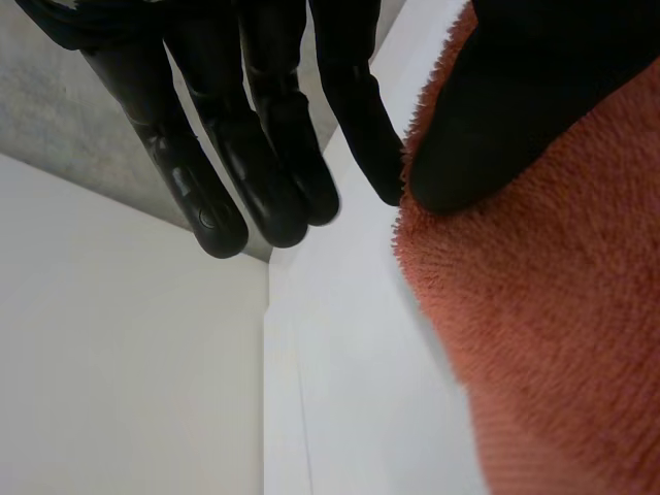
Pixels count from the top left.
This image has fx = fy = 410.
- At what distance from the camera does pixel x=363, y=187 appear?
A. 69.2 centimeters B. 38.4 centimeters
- B.
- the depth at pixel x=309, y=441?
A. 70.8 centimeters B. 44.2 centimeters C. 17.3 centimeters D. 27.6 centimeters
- D.
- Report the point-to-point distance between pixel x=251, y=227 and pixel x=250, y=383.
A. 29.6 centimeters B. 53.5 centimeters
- A.
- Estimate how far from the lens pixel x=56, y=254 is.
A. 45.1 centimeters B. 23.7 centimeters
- A.
